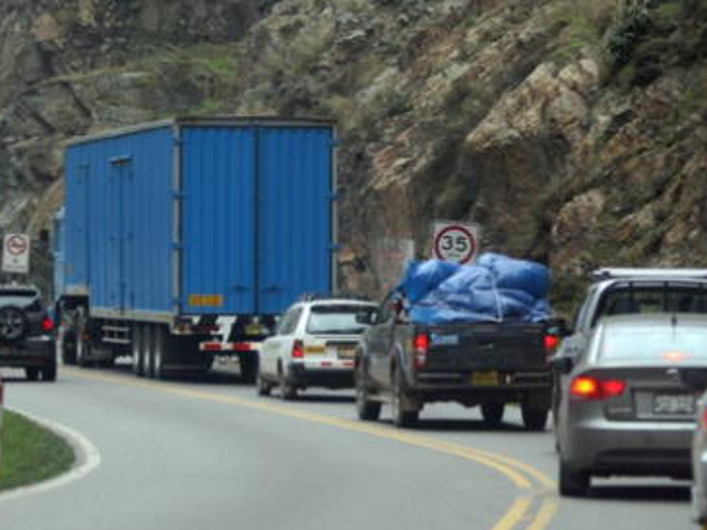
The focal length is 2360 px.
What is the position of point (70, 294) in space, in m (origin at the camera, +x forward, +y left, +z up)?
(49.45, 5.90, -0.63)

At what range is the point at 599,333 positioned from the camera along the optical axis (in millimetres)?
18819

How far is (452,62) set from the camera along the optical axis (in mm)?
58839

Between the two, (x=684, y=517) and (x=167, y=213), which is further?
(x=167, y=213)

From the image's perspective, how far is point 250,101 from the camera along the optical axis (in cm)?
6967

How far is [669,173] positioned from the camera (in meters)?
47.8

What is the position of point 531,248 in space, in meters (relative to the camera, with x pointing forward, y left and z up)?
(49.63, -3.76, 0.35)

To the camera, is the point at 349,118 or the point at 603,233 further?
the point at 349,118

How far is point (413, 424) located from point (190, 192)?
11.4 metres

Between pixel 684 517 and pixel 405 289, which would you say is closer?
pixel 684 517

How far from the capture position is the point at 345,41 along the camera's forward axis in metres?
66.2

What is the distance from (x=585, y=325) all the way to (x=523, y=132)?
94.2 feet

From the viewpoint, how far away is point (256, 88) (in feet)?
231

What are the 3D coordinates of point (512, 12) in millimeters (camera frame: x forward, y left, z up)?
(58928, -3971, 6321)

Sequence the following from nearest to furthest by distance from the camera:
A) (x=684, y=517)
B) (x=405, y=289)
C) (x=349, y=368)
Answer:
(x=684, y=517), (x=405, y=289), (x=349, y=368)

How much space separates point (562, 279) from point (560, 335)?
2164 cm

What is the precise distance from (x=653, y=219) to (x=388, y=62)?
18.8 metres

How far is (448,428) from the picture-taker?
1172 inches

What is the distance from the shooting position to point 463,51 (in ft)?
193

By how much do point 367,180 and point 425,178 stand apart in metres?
3.58

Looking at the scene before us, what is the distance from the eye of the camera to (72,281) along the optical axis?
49453 millimetres

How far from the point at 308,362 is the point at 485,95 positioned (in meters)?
20.1

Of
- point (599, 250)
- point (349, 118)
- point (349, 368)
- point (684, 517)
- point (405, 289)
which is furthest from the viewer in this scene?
point (349, 118)
